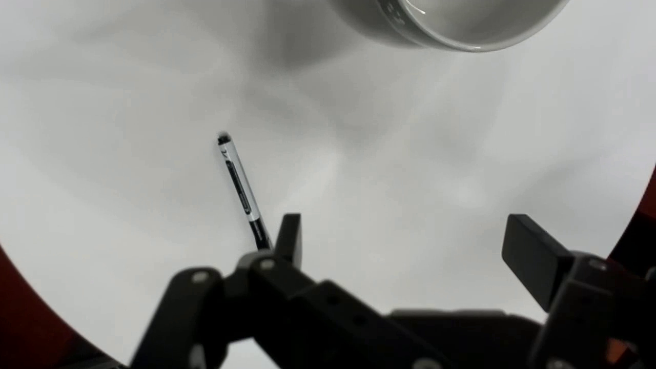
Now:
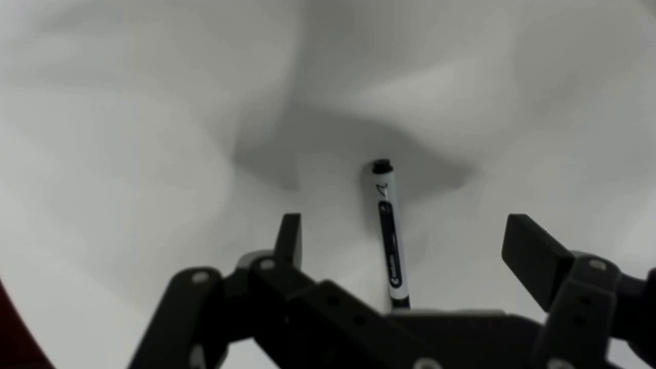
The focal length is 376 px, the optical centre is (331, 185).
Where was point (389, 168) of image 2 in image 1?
[228, 140]
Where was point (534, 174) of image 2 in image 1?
[321, 133]
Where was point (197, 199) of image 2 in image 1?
[118, 175]
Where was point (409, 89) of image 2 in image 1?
[231, 92]
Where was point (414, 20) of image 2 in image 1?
[224, 53]
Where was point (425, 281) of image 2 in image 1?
[273, 209]
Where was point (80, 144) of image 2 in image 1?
[39, 150]
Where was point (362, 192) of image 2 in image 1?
[219, 158]
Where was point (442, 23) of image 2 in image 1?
[240, 52]
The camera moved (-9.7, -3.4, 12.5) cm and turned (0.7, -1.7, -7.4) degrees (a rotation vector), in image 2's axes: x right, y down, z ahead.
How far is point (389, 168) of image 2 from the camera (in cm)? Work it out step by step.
Match in image 1: (228, 140)
Lens distortion: small
With the camera's turn undone = (228, 140) rotated by (-0.7, 1.7, 7.4) degrees = (246, 133)
Disparity in x = 246 - 389 = -143 px
Pixels from centre = 246 - 331 = -85 px
Depth = (focal length * move right - pixels from centre * move ahead) / disparity = (376 * (-9.7) - (-85) * 12.5) / (-143) = (-3647.2 - (-1062.5)) / (-143) = -2584.7 / (-143) = 18.1 cm
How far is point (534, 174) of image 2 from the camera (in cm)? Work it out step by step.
Match in image 1: (321, 133)
Lens distortion: small
With the camera's turn undone = (321, 133) rotated by (-0.7, 1.7, 7.4) degrees = (339, 138)
Disparity in x = 339 - 534 = -195 px
Pixels from centre = 339 - 331 = 8 px
Depth = (focal length * move right - pixels from centre * move ahead) / disparity = (376 * (-9.7) - 8 * 12.5) / (-195) = (-3647.2 - 100) / (-195) = -3747.2 / (-195) = 19.2 cm
